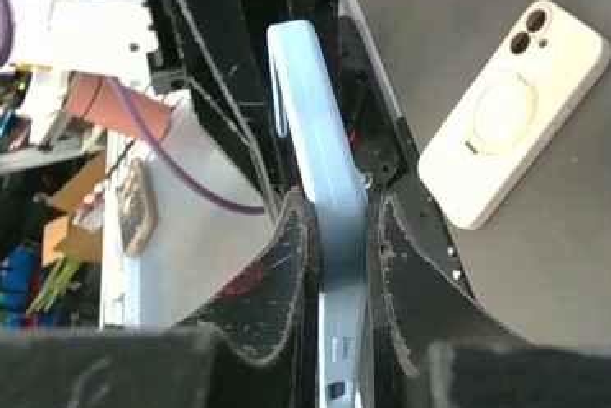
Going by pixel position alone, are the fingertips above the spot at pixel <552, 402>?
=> yes
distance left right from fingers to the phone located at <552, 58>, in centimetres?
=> 11.9 cm to the right
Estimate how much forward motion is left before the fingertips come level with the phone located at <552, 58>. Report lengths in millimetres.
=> 205 mm
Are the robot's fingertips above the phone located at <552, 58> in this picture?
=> no
